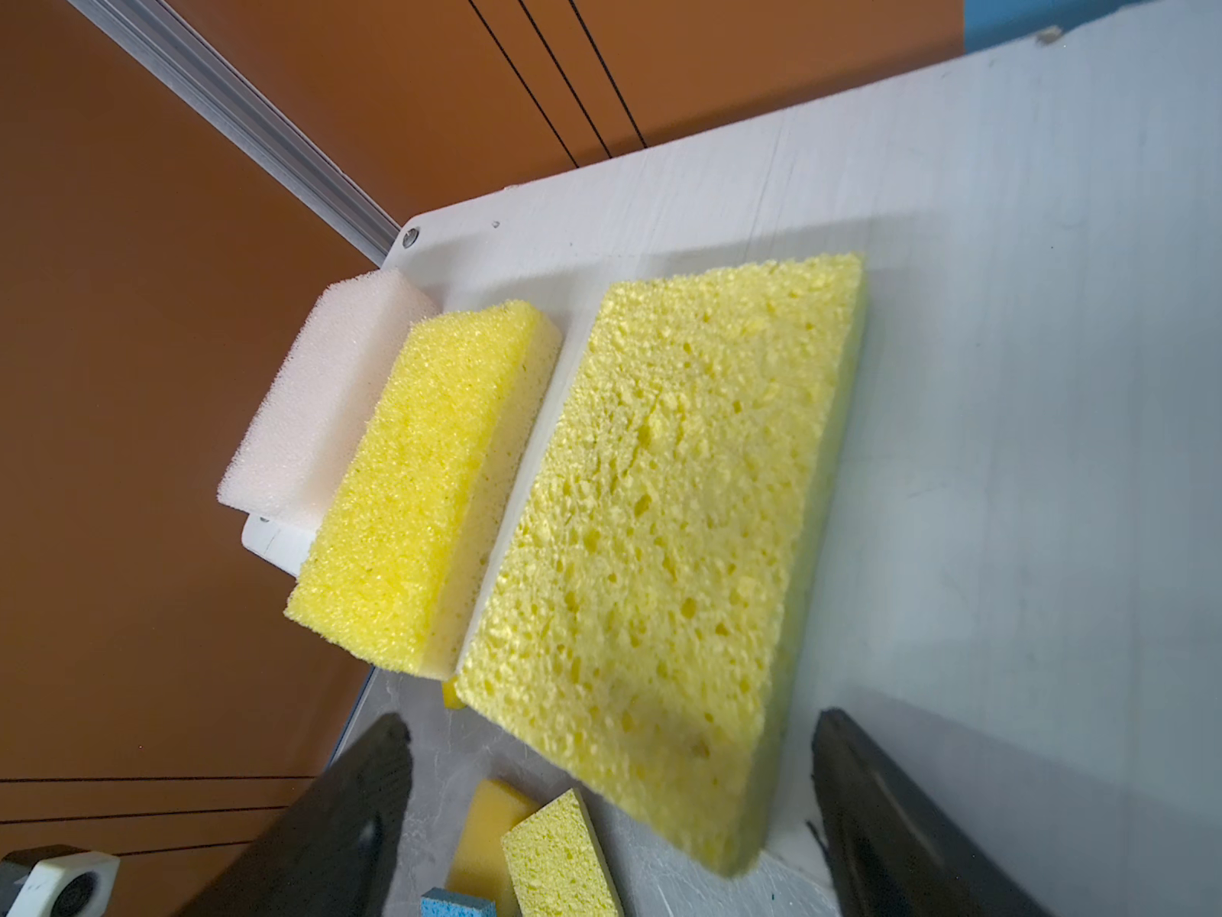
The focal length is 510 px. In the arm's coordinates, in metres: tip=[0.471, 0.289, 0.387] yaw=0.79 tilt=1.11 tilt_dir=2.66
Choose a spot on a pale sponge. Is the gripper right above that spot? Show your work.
Pale sponge: at (629, 657)
Going straight down, the gripper lands at: (633, 741)
Offset right in the image ≈ -0.001 m
Offset up in the image ≈ 0.015 m
Image right, in the arm's axes = (cos(yaw), sin(yaw)) = (cos(0.79), sin(0.79)) = (0.704, 0.710)
Image up, in the arm's axes = (-sin(yaw), cos(yaw)) = (-0.710, 0.704)
Move = offset right * image right + offset up * image up = -0.001 * (0.704, 0.710) + 0.015 * (-0.710, 0.704) = (-0.011, 0.010) m
New position = tip + move = (0.471, 0.289) + (-0.011, 0.010) = (0.460, 0.299) m
Distance to move = sqrt((-0.011)^2 + 0.010^2) = 0.015 m
Lined up (within 0.02 m)? 0.015 < 0.02, so yes
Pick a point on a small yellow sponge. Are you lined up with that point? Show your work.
Small yellow sponge: at (553, 851)
Going straight down, the gripper lands at: (633, 741)
Offset right in the image ≈ -0.258 m
Offset up in the image ≈ -0.047 m
Image right, in the arm's axes = (cos(yaw), sin(yaw)) = (cos(0.79), sin(0.79)) = (0.704, 0.710)
Image up, in the arm's axes = (-sin(yaw), cos(yaw)) = (-0.710, 0.704)
Move = offset right * image right + offset up * image up = -0.258 * (0.704, 0.710) + (-0.047) * (-0.710, 0.704) = (-0.148, -0.216) m
New position = tip + move = (0.471, 0.289) + (-0.148, -0.216) = (0.323, 0.073) m
Distance to move = sqrt((-0.148)^2 + (-0.216)^2) = 0.262 m
Lined up (within 0.02 m)? 0.262 >= 0.02, so no
